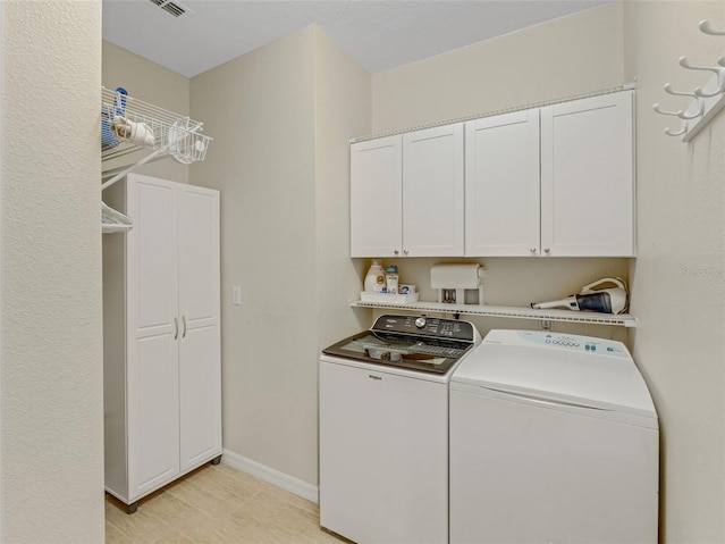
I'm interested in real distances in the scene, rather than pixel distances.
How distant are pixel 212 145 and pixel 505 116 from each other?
190 cm

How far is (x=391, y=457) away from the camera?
5.34ft

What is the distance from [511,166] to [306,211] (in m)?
1.14

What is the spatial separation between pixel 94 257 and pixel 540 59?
237cm

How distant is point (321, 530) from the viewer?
6.08 ft

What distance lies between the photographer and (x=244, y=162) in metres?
2.33

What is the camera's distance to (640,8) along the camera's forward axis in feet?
4.74

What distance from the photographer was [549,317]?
1.85 metres

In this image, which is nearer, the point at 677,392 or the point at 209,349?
the point at 677,392

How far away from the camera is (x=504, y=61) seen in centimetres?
214

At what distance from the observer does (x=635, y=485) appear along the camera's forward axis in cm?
118

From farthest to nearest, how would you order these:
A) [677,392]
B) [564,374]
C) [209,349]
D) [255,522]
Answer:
1. [209,349]
2. [255,522]
3. [564,374]
4. [677,392]

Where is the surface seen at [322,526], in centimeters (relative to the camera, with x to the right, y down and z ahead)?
(-20, 131, 184)

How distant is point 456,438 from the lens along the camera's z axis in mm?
1481

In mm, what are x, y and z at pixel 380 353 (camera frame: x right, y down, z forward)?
(91, 411, 1793)

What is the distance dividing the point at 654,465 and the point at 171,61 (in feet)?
10.8

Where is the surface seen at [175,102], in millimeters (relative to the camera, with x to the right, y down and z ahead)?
(-1339, -1209, 2549)

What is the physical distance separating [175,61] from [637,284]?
3.02 m

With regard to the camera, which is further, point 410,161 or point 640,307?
point 410,161

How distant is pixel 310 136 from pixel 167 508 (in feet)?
7.30

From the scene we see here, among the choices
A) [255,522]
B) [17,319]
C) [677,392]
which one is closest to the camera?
[17,319]

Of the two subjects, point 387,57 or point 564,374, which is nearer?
point 564,374

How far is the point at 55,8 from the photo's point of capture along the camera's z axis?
76cm
